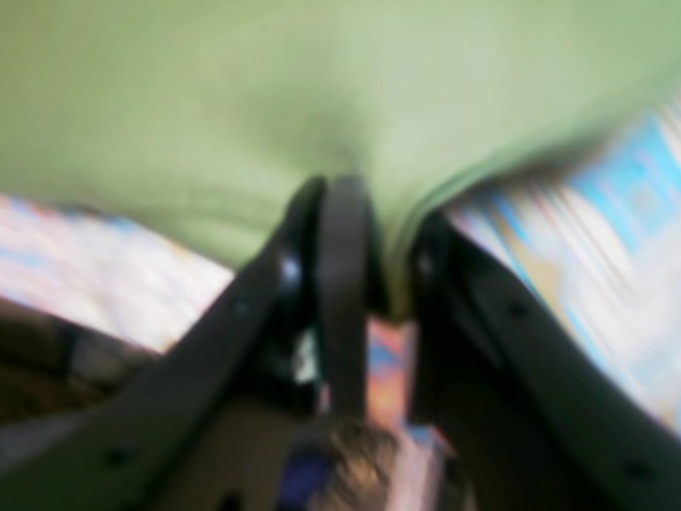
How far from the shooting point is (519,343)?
7.4cm

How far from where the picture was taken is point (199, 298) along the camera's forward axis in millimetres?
257

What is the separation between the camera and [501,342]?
74 mm

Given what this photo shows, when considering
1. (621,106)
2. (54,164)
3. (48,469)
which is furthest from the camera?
(54,164)

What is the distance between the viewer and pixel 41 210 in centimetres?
32.0

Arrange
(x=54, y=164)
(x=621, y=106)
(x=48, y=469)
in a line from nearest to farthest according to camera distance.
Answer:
(x=48, y=469)
(x=621, y=106)
(x=54, y=164)

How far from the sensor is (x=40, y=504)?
0.052 m

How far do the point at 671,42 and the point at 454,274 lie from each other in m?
0.119

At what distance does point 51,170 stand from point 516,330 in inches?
10.91

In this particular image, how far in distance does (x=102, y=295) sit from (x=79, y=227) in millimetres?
39

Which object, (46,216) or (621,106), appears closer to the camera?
(621,106)

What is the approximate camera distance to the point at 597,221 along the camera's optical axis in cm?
18.0

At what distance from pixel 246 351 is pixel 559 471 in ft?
0.133

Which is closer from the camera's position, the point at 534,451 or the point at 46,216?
the point at 534,451

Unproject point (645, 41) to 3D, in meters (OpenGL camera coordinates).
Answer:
(0.089, 0.062, -0.160)

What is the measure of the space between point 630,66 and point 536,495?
0.142 meters

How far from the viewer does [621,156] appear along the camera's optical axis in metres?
0.172

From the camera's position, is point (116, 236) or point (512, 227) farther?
point (116, 236)

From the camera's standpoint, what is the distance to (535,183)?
182mm

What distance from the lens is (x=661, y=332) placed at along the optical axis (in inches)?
6.67

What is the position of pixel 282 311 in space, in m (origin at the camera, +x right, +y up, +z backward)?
(-0.009, -0.009, -0.089)

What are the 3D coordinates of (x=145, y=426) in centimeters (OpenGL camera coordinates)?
(-2.1, -1.8, -6.3)

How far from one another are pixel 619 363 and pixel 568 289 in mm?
28
